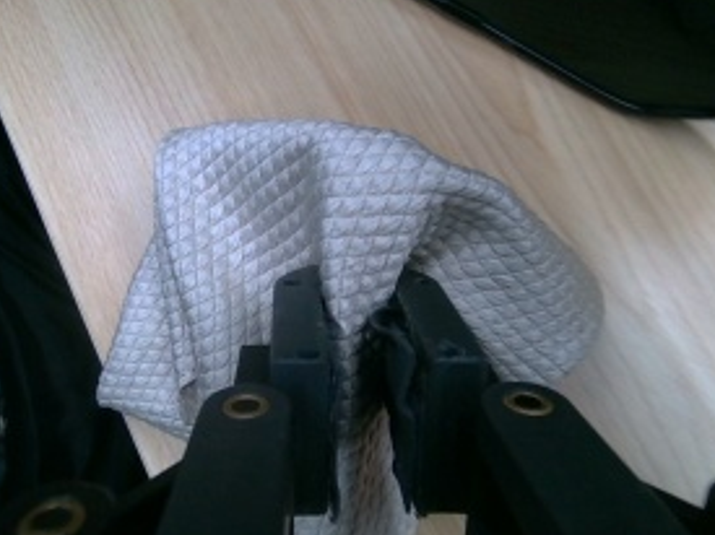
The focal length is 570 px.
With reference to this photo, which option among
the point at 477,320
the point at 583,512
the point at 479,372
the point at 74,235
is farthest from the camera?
the point at 74,235

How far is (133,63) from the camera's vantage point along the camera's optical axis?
153mm

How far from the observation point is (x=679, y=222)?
14.3 centimetres

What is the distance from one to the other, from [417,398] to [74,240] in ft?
0.352

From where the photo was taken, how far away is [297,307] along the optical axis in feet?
0.279

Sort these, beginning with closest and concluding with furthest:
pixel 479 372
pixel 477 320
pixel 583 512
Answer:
pixel 583 512
pixel 479 372
pixel 477 320

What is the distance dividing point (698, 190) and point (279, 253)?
0.356ft

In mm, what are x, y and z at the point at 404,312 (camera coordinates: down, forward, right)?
(7, 88, 7)

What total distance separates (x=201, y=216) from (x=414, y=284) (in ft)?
0.127

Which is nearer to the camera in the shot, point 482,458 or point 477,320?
point 482,458

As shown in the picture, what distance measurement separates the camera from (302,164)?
0.295 feet

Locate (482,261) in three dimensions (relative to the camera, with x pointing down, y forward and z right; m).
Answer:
(-0.001, 0.098, 0.021)

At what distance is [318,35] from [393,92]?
0.088 feet

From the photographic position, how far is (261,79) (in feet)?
0.498

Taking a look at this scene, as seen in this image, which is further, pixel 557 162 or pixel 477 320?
pixel 557 162

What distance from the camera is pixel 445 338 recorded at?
0.077 metres

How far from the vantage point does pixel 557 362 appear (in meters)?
0.108

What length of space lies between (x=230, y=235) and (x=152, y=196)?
59mm

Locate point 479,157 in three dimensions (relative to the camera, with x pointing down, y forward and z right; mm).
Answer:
(-28, 147, 30)

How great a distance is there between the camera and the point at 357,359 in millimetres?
89

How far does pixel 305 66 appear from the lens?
153 millimetres

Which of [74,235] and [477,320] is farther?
[74,235]

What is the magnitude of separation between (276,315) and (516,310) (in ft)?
0.143
